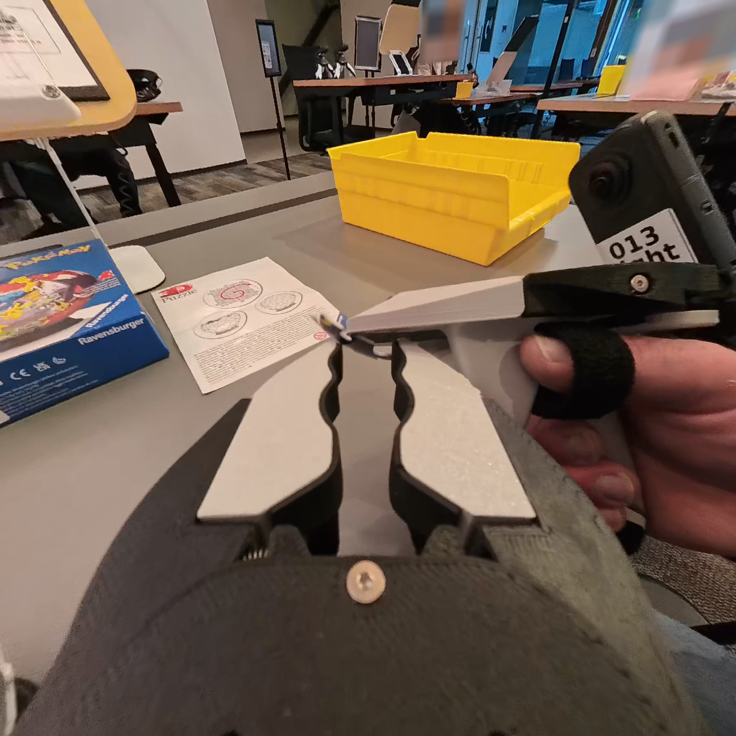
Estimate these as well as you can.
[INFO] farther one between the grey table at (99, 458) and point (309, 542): The grey table at (99, 458).
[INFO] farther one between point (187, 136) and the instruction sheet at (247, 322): Point (187, 136).
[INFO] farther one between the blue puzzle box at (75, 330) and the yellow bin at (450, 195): The yellow bin.
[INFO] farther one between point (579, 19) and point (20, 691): Point (579, 19).
